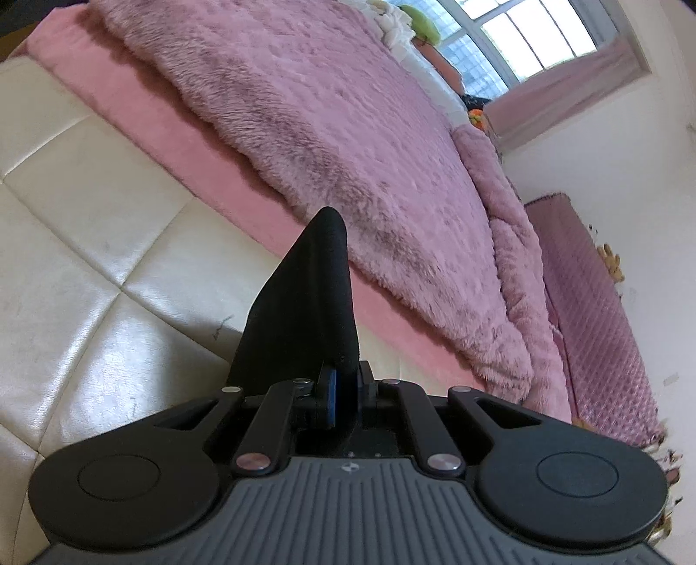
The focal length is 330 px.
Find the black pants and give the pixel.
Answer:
[313,304]

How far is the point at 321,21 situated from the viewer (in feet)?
3.077

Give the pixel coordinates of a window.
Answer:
(543, 39)

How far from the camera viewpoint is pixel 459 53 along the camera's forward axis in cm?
211.4

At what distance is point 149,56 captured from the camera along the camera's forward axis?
0.275 m

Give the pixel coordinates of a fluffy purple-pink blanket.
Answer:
(348, 130)

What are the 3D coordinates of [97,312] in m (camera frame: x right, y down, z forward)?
(-0.223, 0.019, 0.225)

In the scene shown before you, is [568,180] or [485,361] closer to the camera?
[485,361]

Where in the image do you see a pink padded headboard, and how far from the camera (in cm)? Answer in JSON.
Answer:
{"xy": [600, 326], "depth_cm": 138.7}

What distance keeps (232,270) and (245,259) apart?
0.084 ft

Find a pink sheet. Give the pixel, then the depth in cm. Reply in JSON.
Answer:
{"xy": [165, 134], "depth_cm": 33.2}

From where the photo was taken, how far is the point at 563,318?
1557 mm

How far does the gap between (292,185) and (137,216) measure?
0.205 m

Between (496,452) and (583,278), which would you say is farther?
(583,278)

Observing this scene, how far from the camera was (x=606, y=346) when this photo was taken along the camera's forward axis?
1302 mm

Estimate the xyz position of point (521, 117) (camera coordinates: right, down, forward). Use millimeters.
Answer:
(1188, -1198, 1765)

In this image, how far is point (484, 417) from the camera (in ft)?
0.254

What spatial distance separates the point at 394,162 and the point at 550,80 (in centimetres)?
197.0

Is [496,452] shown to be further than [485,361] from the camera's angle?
No

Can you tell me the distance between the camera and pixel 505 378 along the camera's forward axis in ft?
2.290

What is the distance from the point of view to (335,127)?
17.37 inches

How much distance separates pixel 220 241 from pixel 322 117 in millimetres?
231
